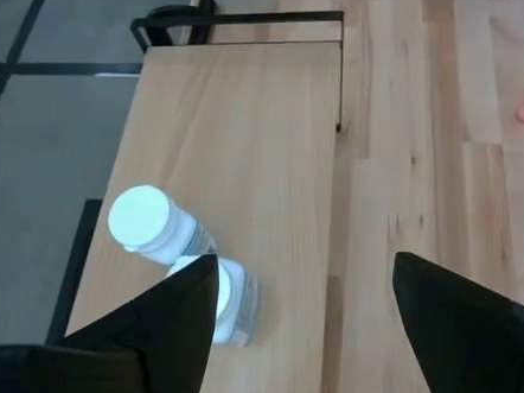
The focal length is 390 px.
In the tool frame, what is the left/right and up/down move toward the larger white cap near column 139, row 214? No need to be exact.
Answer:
9 cm to the left, 3 cm down
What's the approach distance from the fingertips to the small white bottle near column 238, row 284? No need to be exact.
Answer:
10 cm
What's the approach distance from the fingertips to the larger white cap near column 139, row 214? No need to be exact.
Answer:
11 cm
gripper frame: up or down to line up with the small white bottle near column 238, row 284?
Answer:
down
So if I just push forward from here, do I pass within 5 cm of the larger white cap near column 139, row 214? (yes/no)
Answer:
no
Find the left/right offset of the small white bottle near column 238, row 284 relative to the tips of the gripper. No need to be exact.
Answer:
3 cm to the left
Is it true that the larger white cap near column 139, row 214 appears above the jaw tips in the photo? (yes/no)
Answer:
yes
